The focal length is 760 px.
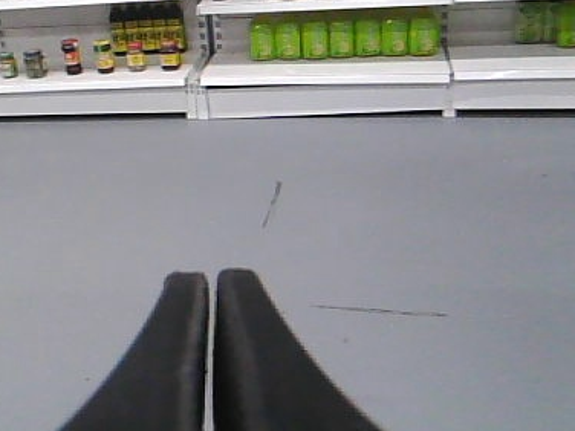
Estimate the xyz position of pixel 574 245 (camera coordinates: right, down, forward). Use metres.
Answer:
(0.679, 0.066, 1.926)

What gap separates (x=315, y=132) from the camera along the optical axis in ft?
8.60

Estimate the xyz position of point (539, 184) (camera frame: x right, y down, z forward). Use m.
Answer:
(0.695, -0.092, 2.214)

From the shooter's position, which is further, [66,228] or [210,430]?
[66,228]

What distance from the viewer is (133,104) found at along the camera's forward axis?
2.78 m

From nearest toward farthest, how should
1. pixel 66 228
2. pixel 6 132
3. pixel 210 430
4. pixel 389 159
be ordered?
pixel 210 430, pixel 66 228, pixel 389 159, pixel 6 132

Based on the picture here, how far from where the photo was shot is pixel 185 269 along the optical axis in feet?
6.17

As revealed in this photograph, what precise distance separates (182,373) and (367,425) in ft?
0.07

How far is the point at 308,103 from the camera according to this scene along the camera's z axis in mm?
2720

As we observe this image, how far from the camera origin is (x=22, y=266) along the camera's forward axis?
191.9 centimetres

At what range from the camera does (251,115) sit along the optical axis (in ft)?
9.08

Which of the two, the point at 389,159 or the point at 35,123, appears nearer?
the point at 389,159

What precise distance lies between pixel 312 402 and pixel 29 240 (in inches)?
81.84

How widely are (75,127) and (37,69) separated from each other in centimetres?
29.6

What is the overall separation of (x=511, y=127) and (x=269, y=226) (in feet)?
3.28

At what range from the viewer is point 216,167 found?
2407 mm

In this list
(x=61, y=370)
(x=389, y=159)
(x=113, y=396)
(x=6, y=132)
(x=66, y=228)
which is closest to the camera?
(x=113, y=396)

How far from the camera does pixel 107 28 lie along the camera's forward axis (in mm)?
3035

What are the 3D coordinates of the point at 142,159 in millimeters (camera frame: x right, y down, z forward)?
(-481, -182, 2480)

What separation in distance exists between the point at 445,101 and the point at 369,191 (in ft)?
2.09

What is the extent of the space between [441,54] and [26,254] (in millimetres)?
1660

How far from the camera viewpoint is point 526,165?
2.33 meters

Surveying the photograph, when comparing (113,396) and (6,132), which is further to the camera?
(6,132)
